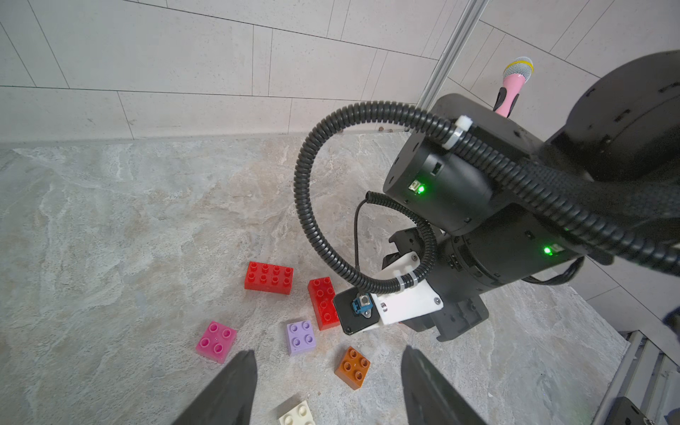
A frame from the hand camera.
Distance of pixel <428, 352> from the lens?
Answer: Around 0.337 metres
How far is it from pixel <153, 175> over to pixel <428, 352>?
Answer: Around 0.502 metres
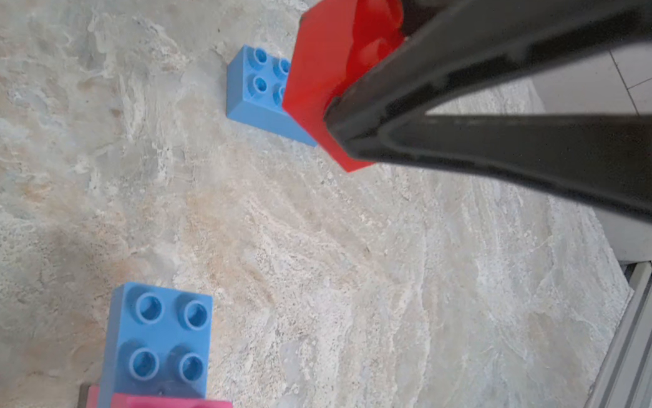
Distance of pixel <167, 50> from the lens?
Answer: Around 0.208 metres
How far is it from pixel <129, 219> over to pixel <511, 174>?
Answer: Around 0.143 metres
